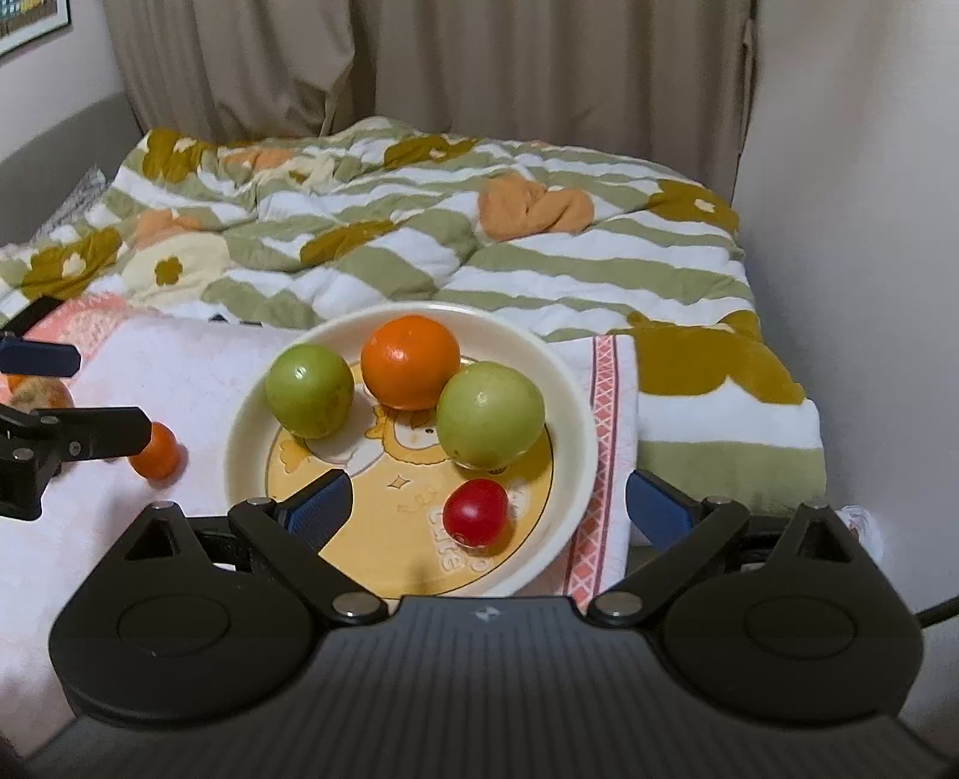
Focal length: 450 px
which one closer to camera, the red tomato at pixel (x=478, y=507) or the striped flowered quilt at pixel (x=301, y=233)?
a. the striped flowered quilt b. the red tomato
b
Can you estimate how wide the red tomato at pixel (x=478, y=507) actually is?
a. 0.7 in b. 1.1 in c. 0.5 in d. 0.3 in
b
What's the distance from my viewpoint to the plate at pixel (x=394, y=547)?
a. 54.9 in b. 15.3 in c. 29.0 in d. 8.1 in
d
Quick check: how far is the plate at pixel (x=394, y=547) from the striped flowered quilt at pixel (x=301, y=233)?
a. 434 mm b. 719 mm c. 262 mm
b
